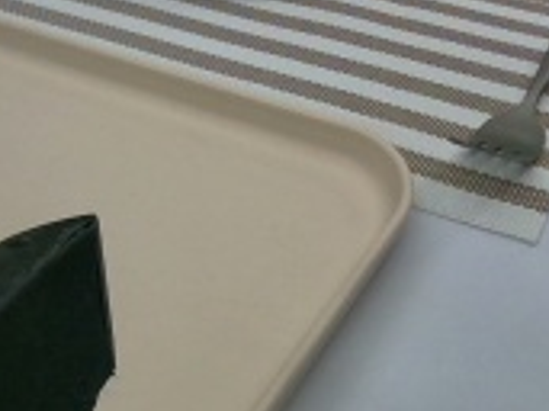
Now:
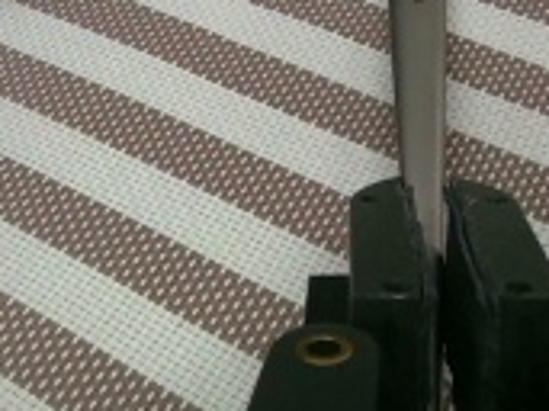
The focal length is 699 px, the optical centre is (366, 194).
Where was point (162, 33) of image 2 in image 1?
[356, 13]
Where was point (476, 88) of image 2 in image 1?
[508, 33]
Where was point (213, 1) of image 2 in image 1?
[378, 5]
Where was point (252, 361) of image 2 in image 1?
[426, 101]
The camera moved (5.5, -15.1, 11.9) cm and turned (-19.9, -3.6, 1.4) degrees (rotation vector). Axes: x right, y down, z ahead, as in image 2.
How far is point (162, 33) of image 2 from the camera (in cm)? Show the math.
Match in image 1: (356, 13)
Lens distortion: small
Corrected for the turn = (356, 13) rotated by (19.9, 3.6, -1.4) degrees = (394, -286)
Parallax in y = -286 - 33 = -319 px
Pixels from centre = -286 - 194 = -480 px
Depth = (focal length × move down - pixels from centre × move ahead) / parallax = (699 × (-15.1) - (-480) × 11.9) / (-319) = (-10554.9 - (-5712)) / (-319) = -4842.9 / (-319) = 15.2 cm
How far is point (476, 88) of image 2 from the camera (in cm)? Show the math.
Match in image 1: (508, 33)
Lens distortion: small
Corrected for the turn = (508, 33) rotated by (19.9, 3.6, -1.4) degrees = (574, -268)
Parallax in y = -268 - 88 = -356 px
Pixels from centre = -268 - 194 = -462 px
Depth = (focal length × move down - pixels from centre × move ahead) / parallax = (699 × (-15.1) - (-462) × 11.9) / (-356) = (-10554.9 - (-5497.8)) / (-356) = -5057.1 / (-356) = 14.2 cm
